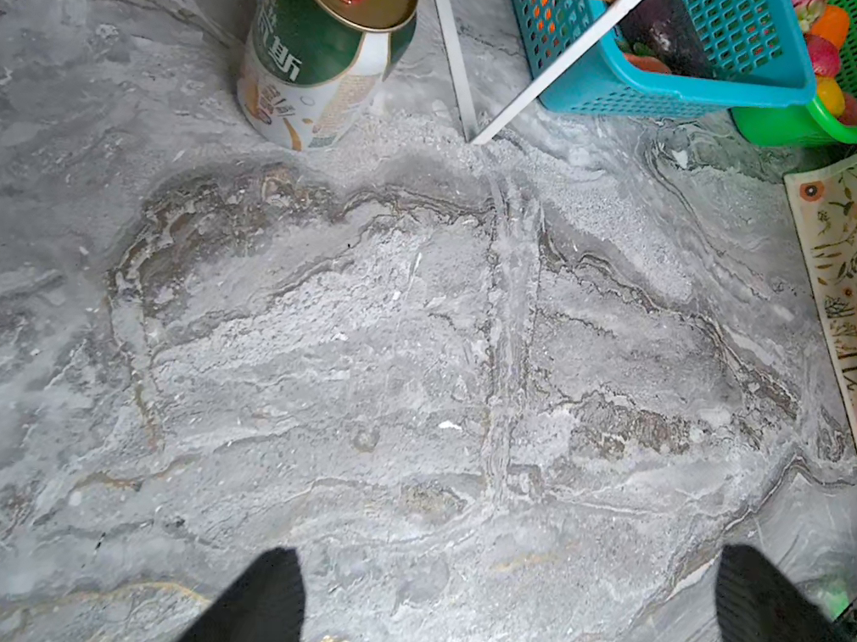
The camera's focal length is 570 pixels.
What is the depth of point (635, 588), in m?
0.380
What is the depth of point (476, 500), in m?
0.333
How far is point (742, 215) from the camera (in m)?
0.567
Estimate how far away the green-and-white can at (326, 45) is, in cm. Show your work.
Real span ≈ 6.4 cm
Edge pixels: (252, 25), (394, 65)
Span in the image = √((394 − 252)² + (65 − 25)²) = 148 px
Distance = focal length × real span ÷ span in the image = 570 × 6.4 ÷ 148 = 24.6 cm
